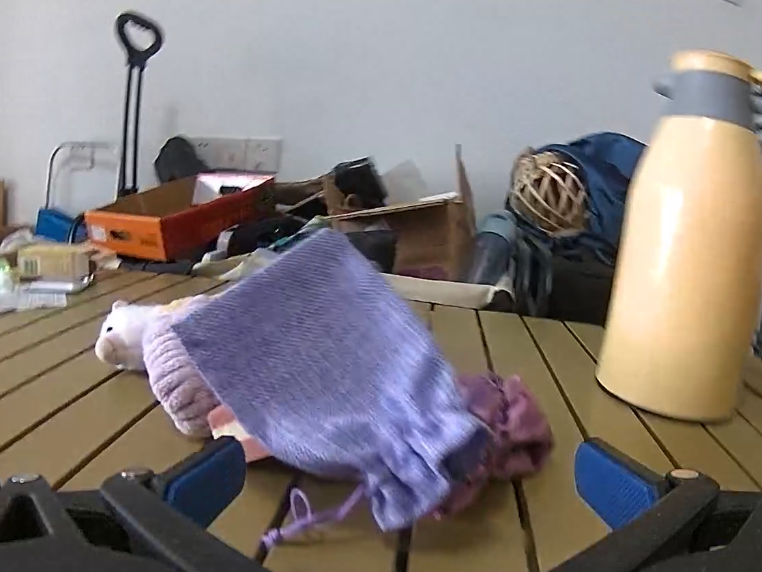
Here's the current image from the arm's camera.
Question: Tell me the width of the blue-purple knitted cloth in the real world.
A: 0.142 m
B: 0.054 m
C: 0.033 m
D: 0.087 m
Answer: D

